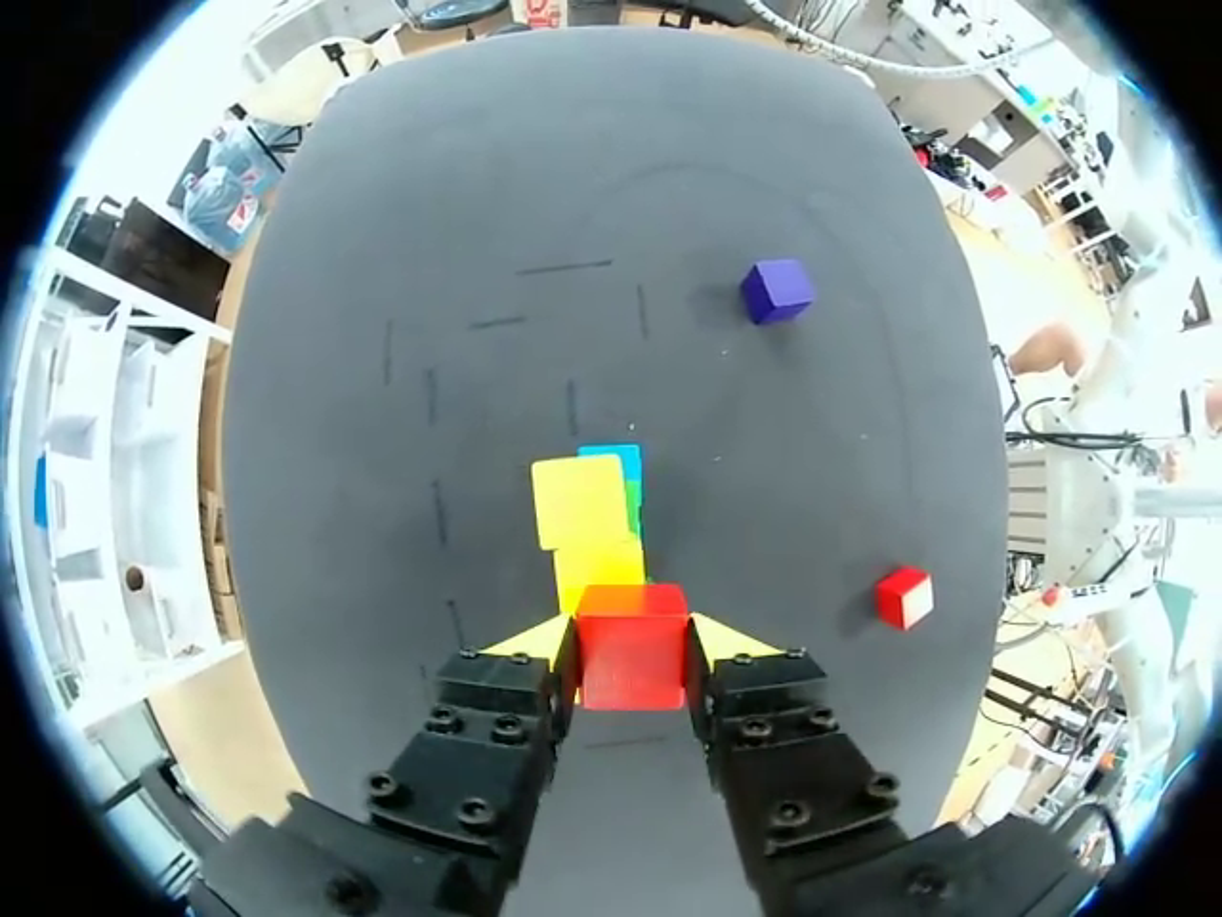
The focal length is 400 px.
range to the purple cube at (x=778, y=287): 20 centimetres
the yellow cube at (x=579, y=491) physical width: 3 centimetres
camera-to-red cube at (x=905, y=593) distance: 20 centimetres
